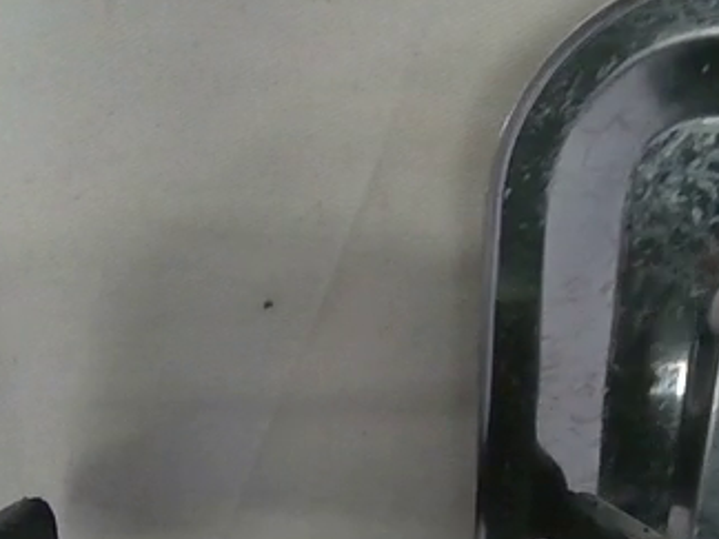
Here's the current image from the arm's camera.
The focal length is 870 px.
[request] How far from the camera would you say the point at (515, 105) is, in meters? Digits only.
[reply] 0.130
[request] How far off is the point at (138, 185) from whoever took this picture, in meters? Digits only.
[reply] 0.137
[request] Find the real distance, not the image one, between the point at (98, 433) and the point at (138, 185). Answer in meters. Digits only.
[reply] 0.045
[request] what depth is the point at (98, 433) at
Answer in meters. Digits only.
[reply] 0.149
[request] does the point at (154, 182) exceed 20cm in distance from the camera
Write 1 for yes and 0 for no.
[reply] 0
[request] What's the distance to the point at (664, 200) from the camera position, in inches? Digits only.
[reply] 5.2
